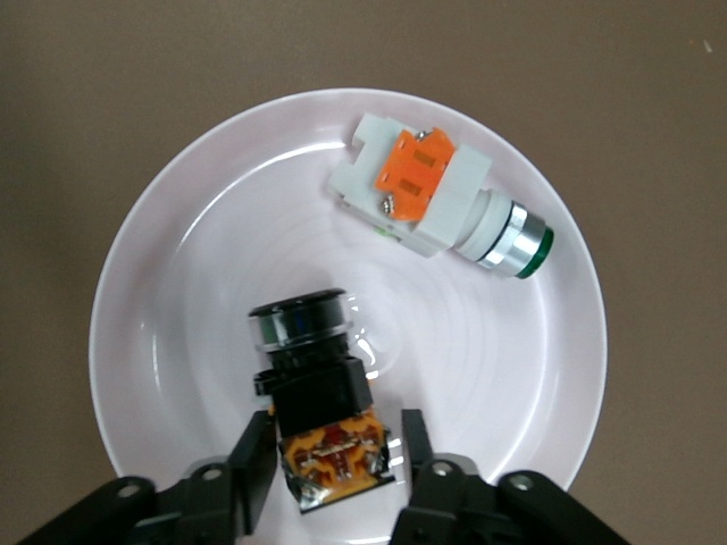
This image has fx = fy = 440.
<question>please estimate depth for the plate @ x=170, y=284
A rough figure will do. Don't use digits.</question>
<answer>One hundred fifty-nine millimetres.</answer>
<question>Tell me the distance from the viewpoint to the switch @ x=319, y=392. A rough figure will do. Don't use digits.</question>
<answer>One hundred thirty-six millimetres.</answer>
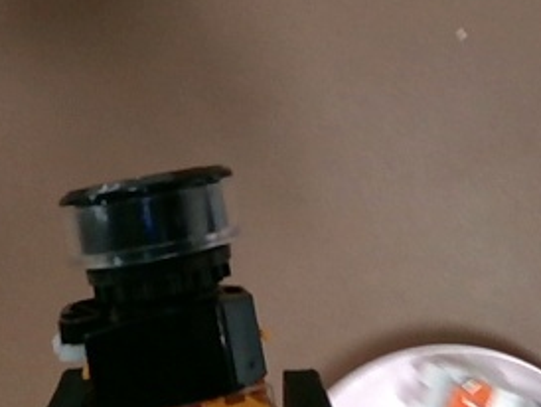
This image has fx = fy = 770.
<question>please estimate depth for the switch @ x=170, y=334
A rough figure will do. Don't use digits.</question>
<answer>One hundred thirty-six millimetres.</answer>
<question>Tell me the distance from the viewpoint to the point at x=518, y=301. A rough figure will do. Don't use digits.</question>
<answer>Four hundred thirty-two millimetres.</answer>
